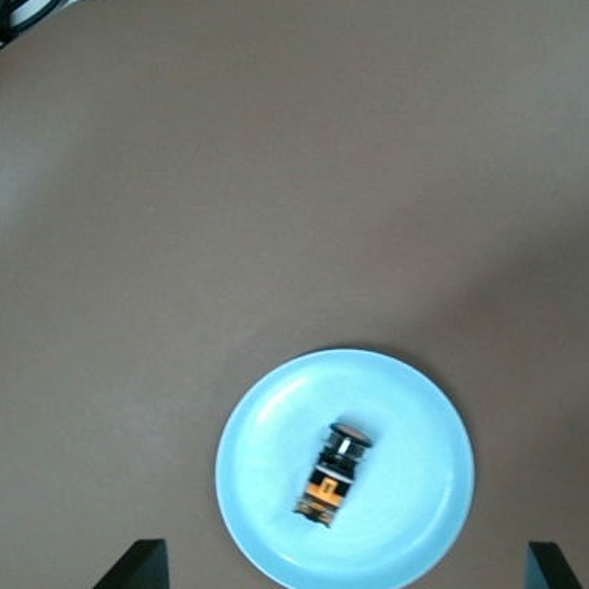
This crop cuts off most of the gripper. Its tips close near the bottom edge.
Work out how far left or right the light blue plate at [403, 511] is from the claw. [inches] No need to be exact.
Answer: right 1
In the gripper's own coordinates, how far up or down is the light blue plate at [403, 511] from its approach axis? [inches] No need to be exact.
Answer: down 3
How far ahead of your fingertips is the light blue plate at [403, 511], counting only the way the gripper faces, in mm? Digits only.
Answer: 280
